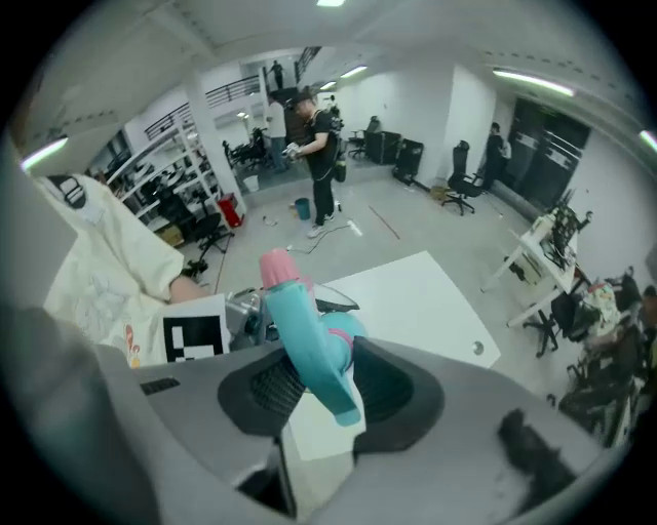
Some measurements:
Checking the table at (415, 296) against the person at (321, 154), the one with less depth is the table.
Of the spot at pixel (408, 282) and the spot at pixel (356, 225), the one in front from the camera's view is the spot at pixel (408, 282).
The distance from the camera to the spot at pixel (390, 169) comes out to 3.2 metres.
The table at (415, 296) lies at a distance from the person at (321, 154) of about 1.6 metres.
